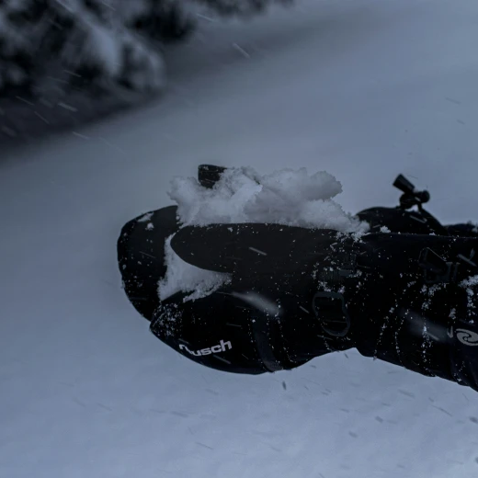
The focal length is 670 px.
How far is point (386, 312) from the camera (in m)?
0.468
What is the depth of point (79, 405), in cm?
63.8
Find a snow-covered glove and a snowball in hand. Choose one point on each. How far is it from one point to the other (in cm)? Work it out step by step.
Snow-covered glove: pixel (300, 290), depth ≈ 49.4 cm
Snowball in hand: pixel (251, 208), depth ≈ 54.3 cm
Difference in the image plane ≈ 7.4 cm
Depth difference = 54.3 - 49.4 = 4.9 cm
Straight-line distance = √(difference in the image plane² + depth difference²) = √(7.4² + 4.9²) = 8.9 cm
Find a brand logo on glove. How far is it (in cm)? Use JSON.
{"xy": [208, 349], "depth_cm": 53.7}
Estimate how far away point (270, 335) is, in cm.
50.5
